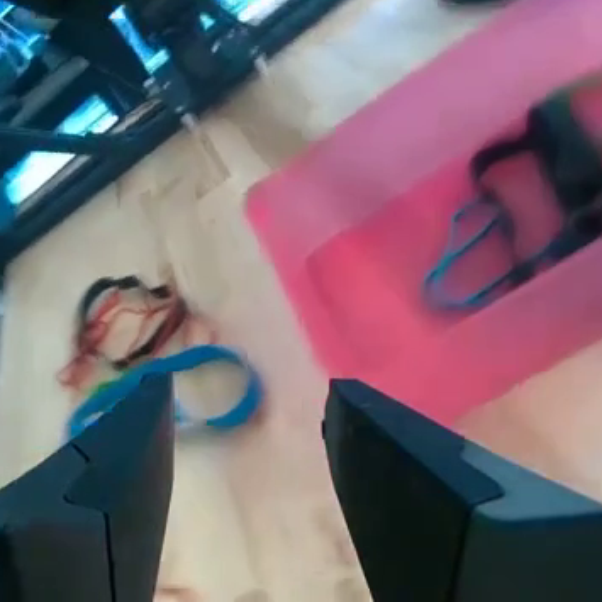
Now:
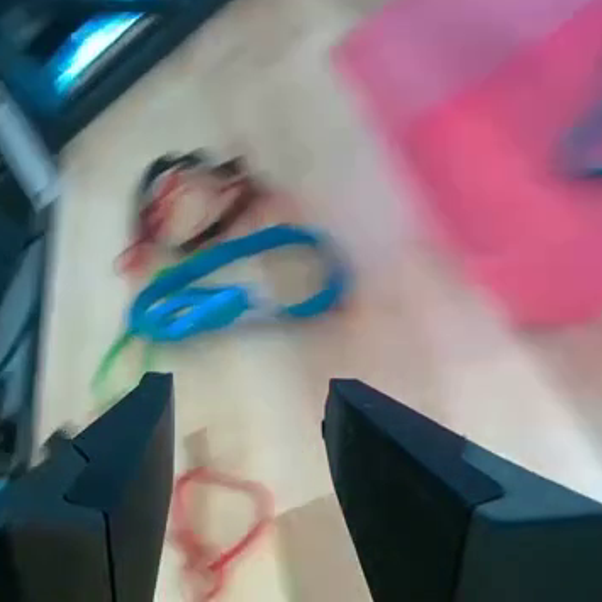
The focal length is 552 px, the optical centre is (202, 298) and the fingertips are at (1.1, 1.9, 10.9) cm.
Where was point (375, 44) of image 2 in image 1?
[282, 191]
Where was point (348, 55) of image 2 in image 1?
[260, 198]
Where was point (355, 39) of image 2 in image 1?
[266, 186]
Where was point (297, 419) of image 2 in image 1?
[220, 525]
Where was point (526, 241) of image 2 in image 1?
[400, 360]
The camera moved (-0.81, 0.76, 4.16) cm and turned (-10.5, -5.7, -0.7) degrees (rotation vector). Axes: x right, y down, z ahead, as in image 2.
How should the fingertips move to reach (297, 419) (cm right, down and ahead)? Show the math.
Same point in image 1: (220, 525)
Lens distortion: small
Corrected for the turn = (220, 525) rotated by (10.5, 5.7, 0.7) degrees = (271, 416)
Shift in x = 271 − 297 = -26 px
Pixels from centre = 271 − 202 = 69 px
Depth = (focal length × move right − pixels from centre × move ahead) / shift = (552 × (-0.81) − 69 × 4.16) / (-26) = (-447.12 − 287.04) / (-26) = -734.16 / (-26) = 28.2 cm
Right of the camera = (x − centre x) × depth / focal length = (297 − 202) × 28.2 / 552 = 4.9 cm
Down from the camera = (y − centre y) × depth / focal length = (419 − 298) × 28.2 / 552 = 6.2 cm
From the fingertips = (right, down, depth) − fingertips = (4.9, 6.2, 28.2) − (1.1, 1.9, 10.9) = (3.8, 4.3, 17.3) cm
Between the fingers? no
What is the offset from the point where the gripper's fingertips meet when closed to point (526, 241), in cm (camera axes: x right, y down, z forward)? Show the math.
Same point in image 1: (400, 360)
Lens distortion: small
Corrected for the turn = (400, 360) rotated by (10.5, 5.7, 0.7) degrees = (463, 262)
Shift in x = 463 − 526 = -63 px
Pixels from centre = 463 − 202 = 261 px
Depth = (focal length × move right − pixels from centre × move ahead) / shift = (552 × (-0.81) − 261 × 4.16) / (-63) = (-447.12 − 1085.76) / (-63) = -1532.88 / (-63) = 24.3 cm
Right of the camera ≈ 14.4 cm
Down from the camera ≈ -2.5 cm
From the fingertips = (right, down, depth) − fingertips = (14.4, -2.5, 24.3) − (1.1, 1.9, 10.9) = (13.3, -4.4, 13.4) cm
Between the fingers? no
